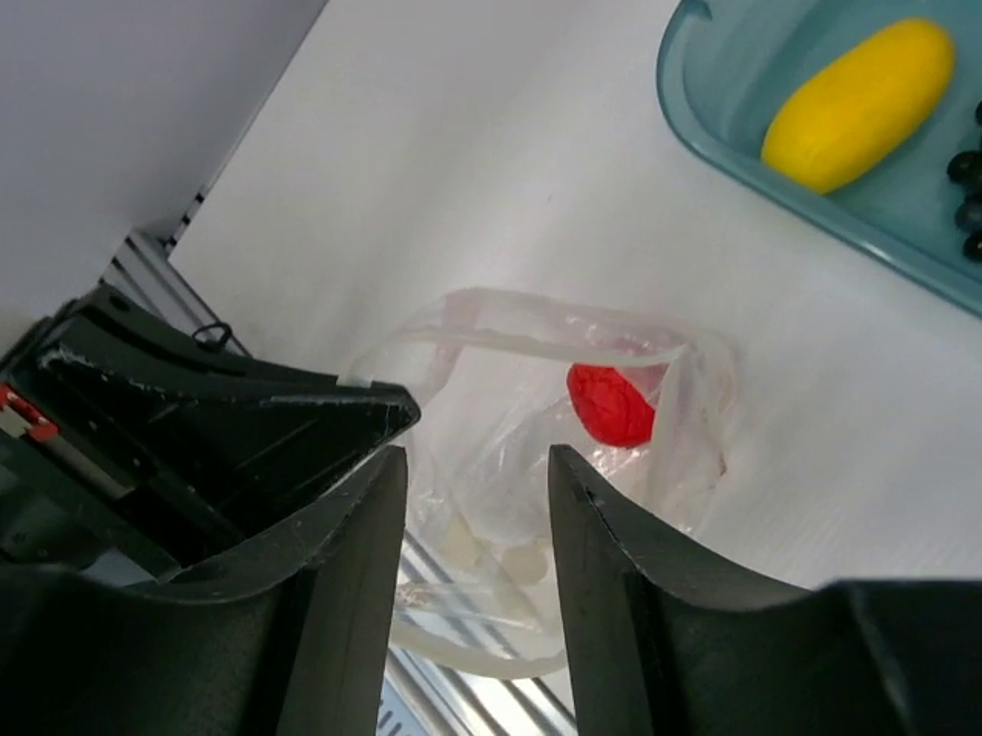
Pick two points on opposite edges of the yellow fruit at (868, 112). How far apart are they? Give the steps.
Actual size ≈ 6.0 cm
Opposite edges: (828, 65), (896, 146)
Apparent size = √((896 − 828)² + (146 − 65)²) = 106 px
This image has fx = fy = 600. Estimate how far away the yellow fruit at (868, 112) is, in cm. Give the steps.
Depth = focal length × actual size ÷ apparent size = 600 × 6.0 ÷ 106 = 34.0 cm
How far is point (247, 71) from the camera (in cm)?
66.0
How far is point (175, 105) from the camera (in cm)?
63.4
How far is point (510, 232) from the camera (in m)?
0.47
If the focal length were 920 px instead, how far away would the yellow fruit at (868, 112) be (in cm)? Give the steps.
Depth = focal length × actual size ÷ apparent size = 920 × 6.0 ÷ 106 = 52.1 cm
